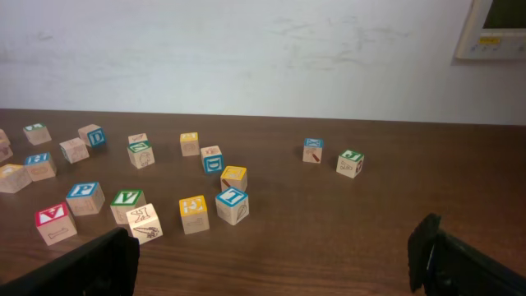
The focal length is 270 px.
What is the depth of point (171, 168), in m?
0.448
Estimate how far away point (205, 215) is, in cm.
31.7
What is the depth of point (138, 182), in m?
0.416
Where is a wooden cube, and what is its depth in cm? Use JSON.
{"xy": [53, 219], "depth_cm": 30.3}
